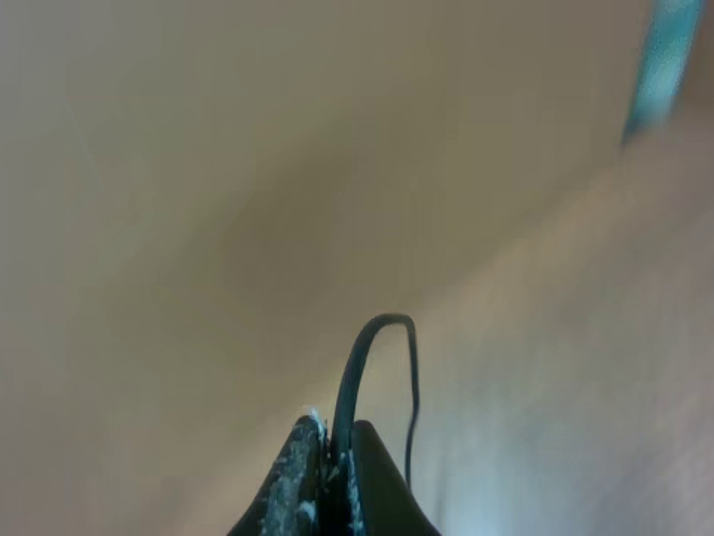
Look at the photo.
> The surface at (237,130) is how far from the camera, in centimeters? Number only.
31.8
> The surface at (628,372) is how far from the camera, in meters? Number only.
0.460
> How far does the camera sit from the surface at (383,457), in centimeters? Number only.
7.5
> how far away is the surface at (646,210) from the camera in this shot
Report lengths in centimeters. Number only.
53.8
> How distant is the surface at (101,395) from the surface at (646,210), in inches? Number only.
22.7
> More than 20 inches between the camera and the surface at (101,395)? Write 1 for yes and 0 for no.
0
